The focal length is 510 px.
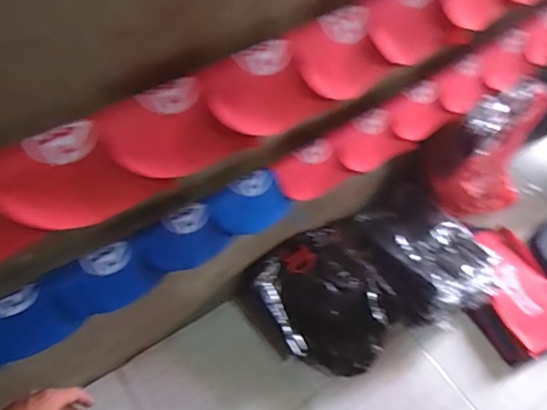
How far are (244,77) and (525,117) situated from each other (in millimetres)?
1232

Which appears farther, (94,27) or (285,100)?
(285,100)

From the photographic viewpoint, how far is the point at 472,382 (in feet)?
5.15

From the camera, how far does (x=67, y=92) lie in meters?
0.70

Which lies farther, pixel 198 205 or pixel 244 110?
pixel 198 205

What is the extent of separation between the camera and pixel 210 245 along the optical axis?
1028 mm

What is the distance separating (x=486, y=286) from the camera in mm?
1548

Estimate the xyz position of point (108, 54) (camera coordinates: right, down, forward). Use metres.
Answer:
(-0.226, -0.207, 0.695)

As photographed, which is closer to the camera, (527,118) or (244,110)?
(244,110)

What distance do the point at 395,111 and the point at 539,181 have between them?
4.939 ft

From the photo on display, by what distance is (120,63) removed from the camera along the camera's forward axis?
718mm

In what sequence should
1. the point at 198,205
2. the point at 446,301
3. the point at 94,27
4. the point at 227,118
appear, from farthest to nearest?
the point at 446,301, the point at 198,205, the point at 227,118, the point at 94,27

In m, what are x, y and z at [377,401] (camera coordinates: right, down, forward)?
(0.305, 0.578, 1.489)

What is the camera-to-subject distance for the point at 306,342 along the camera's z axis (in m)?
1.47

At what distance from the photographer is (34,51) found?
2.083 feet

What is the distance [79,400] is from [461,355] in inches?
51.87

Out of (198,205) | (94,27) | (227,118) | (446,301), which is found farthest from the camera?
(446,301)

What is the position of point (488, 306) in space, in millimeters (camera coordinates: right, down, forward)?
(689, 326, 1628)

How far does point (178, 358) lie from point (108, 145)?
1035 millimetres

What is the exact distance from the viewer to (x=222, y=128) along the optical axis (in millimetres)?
765

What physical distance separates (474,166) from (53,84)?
1367 mm

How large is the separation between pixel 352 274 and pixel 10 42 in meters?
1.17

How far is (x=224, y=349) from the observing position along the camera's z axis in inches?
61.79
